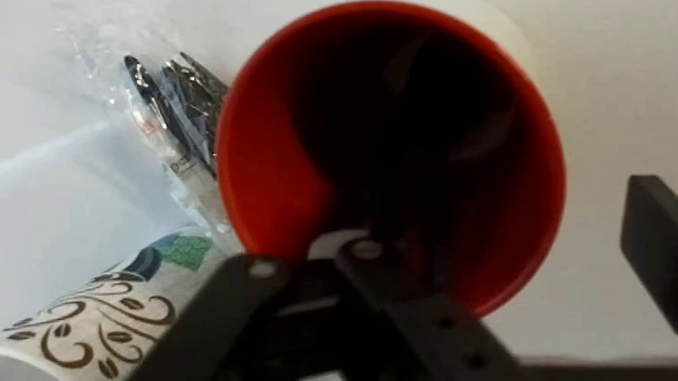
Determine whether the spot at 520,367 or the spot at 270,191 is closer to the camera. -> spot at 520,367
The spot at 547,82 vs the spot at 6,242, which is nearer the lens? -> spot at 547,82
Along the viewing direction, how far away is the spot at 120,84? Report lengths in millimetres. -> 303
